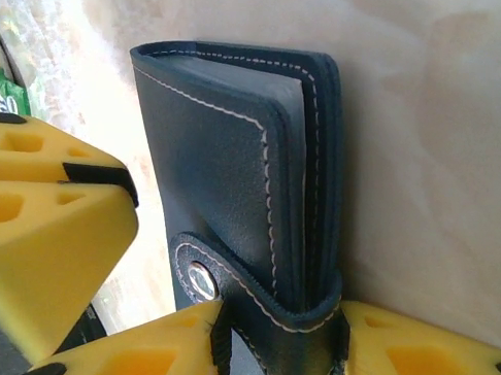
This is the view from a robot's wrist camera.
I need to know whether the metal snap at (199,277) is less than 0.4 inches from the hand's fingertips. No
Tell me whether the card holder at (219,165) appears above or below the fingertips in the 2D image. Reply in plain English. The card holder at (219,165) appears above the fingertips in the 2D image.
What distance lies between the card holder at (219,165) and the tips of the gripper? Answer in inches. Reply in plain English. I estimate 1.6 inches.
